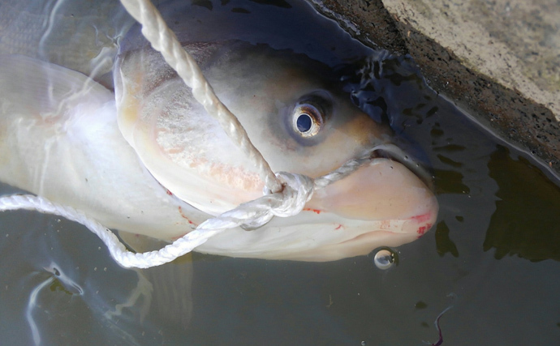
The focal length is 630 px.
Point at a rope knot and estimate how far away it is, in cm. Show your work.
Pixel: (293, 194)
Edge pixels: (282, 216), (301, 174)
Size in the image = √((301 − 282)² + (216 − 174)²) = 46 px
True size ≈ 2.7 cm
Depth = focal length × true size / size in the image = 630 × 2.7 / 46 = 37.0 cm
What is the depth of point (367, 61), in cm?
45.5
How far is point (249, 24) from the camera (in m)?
0.44
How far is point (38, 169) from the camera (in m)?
0.51
